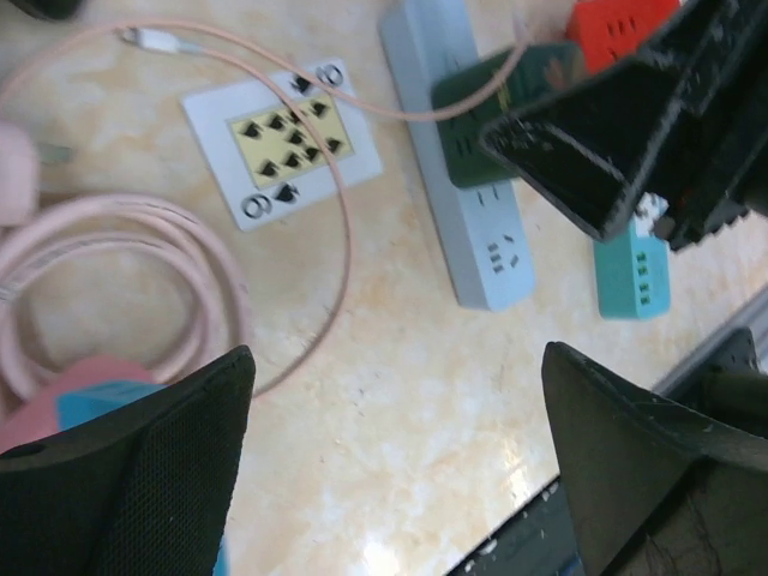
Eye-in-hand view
(1) Asked which side of the pale blue power strip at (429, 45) the playing card at (263, 153) is on, which answer would be the truth, right or left?
Solution: Left.
(2) In the camera view, which side of the playing card at (263, 153), left or right, faces toward the gripper?
Solution: Right.
(3) If someone viewed this photo upside down, would the pale blue power strip look lower than the playing card at (263, 153) to them?
Solution: Yes.
(4) Reading the photo as a north-up map, which of the playing card at (263, 153) or the pale blue power strip would you reach first when walking in from its southern edge?
Solution: The playing card.
